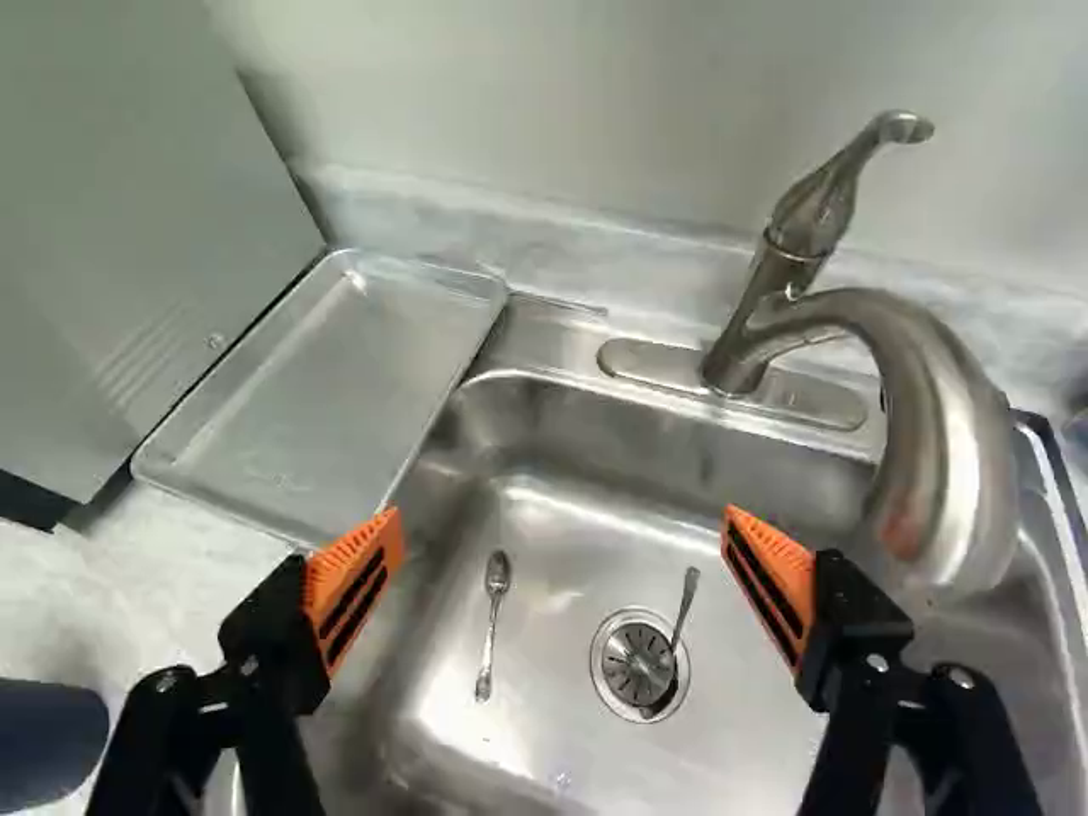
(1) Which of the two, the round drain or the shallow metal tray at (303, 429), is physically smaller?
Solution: the round drain
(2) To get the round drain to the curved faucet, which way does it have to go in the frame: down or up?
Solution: up
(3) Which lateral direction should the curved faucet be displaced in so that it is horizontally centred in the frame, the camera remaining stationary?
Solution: left
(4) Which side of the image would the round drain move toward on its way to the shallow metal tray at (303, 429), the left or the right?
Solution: left
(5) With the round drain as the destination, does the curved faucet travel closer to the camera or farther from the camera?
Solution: farther
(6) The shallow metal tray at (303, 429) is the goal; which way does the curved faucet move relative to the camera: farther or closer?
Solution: farther
